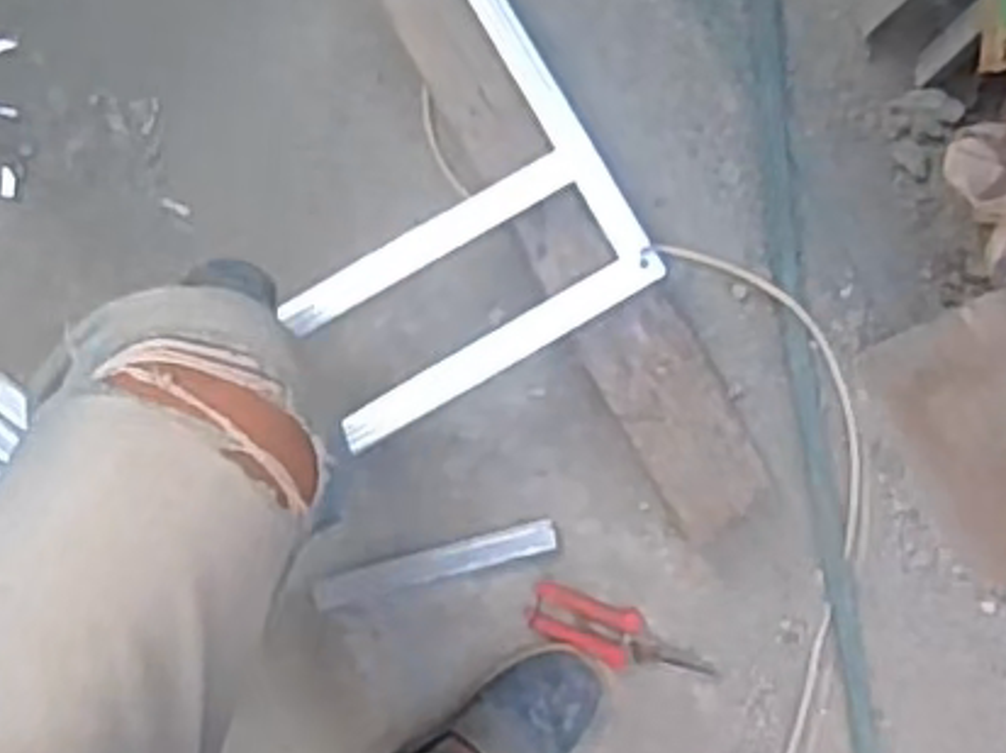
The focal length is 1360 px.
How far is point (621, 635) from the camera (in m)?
1.172
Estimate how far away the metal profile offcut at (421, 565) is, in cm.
118.9
